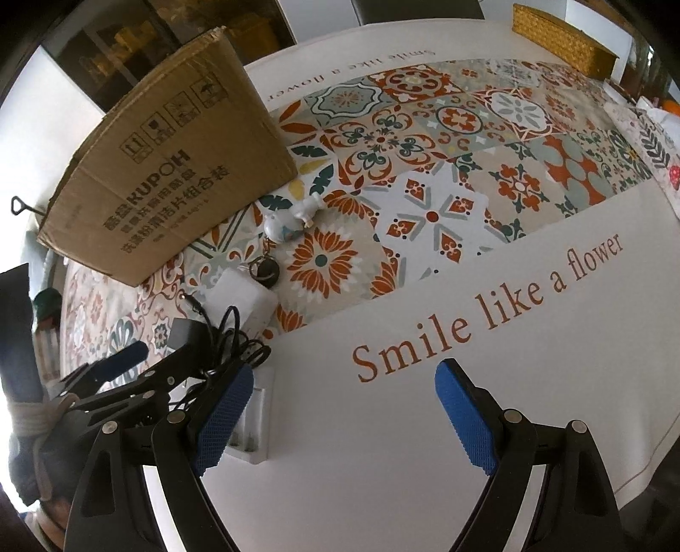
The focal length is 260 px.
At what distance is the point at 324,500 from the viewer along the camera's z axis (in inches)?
5.62

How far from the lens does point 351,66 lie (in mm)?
280

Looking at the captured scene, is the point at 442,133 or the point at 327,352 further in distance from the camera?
the point at 442,133

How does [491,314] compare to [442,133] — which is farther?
[442,133]

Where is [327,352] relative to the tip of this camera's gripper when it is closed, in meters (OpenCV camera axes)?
(-0.012, 0.004, 0.045)

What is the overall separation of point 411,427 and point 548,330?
11.7 cm

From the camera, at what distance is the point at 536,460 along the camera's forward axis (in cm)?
5.3

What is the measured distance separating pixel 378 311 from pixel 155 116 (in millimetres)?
204

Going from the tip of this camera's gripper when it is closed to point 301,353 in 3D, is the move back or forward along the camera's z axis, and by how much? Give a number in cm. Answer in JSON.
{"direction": "forward", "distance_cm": 4.9}

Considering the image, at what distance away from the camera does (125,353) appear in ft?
0.524

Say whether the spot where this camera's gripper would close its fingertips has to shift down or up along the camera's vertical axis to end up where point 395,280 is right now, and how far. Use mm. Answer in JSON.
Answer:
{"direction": "up", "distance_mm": 44}

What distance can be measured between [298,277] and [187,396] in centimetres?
12.5

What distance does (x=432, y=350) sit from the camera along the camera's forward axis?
15.9 cm

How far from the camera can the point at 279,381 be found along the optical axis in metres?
0.176

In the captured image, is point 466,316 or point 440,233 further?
point 440,233

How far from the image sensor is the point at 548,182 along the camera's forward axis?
0.168m

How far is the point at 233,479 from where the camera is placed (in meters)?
0.159

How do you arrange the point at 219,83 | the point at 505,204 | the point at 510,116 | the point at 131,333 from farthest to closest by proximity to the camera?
the point at 131,333 > the point at 510,116 > the point at 505,204 > the point at 219,83

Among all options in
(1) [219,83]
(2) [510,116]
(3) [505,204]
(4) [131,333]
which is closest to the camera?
(1) [219,83]

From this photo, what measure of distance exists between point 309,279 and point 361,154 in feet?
0.415

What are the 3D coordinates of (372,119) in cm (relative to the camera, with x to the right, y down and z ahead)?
(3.0, -18.2, 23.0)

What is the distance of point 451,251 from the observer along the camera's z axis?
6.85 inches

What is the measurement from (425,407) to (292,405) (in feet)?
0.295

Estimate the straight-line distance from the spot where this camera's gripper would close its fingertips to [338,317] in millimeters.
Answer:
54

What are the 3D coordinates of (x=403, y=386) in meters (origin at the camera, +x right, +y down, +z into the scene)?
(0.038, 0.060, 0.157)

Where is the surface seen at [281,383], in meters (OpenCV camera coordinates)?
(-0.044, 0.065, 0.175)

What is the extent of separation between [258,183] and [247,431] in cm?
20.2
